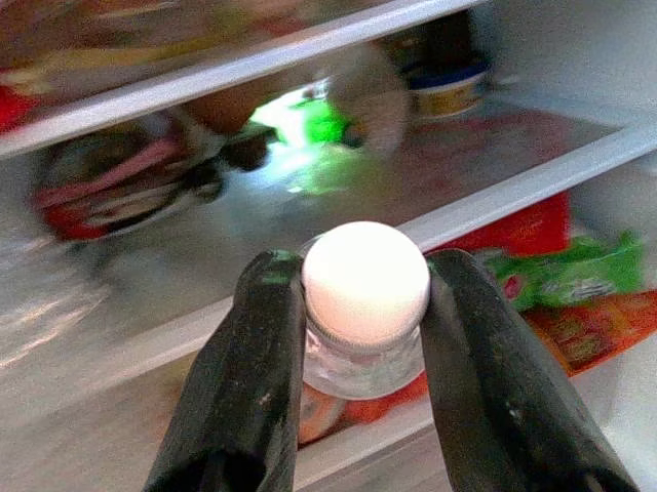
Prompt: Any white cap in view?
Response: Yes.

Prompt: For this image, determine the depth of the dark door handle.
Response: No dark door handle in view, so I can't say.

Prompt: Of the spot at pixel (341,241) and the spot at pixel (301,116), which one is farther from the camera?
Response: The spot at pixel (301,116).

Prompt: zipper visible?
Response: No.

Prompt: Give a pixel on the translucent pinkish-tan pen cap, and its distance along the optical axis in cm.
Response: I can't answer that: there isn't a translucent pinkish-tan pen cap in the photo.

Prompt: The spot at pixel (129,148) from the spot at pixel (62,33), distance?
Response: About 33.3 centimetres.

